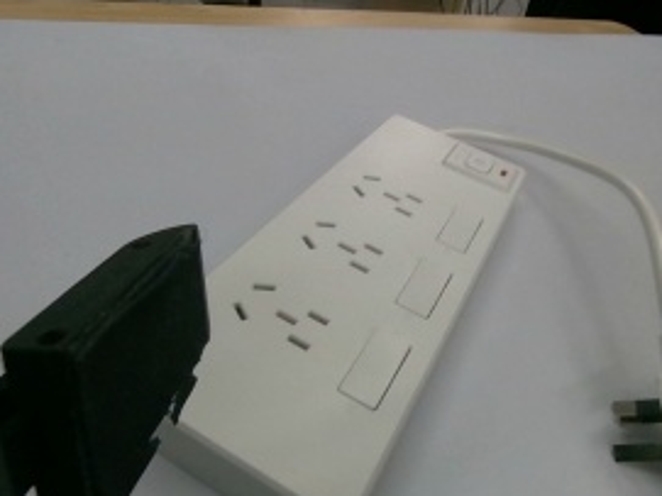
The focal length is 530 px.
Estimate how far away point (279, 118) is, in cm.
33.1
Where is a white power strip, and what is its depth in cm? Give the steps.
Position in the image: (340, 291)
Opposite edges: (228, 260), (433, 362)
Size in the image = sqrt((433 - 228)^2 + (362 - 260)^2) = 229 px
Real size: about 8.5 cm
Depth = focal length * real size / size in the image = 530 * 8.5 / 229 = 19.7 cm
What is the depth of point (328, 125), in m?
0.336
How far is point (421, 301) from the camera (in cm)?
20.3
